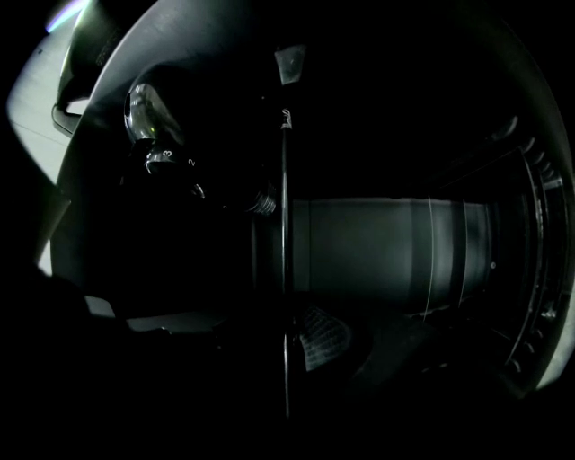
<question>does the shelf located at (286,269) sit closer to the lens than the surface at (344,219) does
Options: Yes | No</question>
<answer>Yes</answer>
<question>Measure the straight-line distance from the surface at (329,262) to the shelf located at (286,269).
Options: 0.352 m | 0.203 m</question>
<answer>0.203 m</answer>
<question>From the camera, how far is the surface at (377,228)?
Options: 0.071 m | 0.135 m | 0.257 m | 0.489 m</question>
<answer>0.257 m</answer>
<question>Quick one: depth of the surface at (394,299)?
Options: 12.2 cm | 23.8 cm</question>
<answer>23.8 cm</answer>
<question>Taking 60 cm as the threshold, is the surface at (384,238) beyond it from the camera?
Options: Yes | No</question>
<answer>No</answer>
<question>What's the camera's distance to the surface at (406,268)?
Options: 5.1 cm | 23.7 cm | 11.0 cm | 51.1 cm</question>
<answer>23.7 cm</answer>
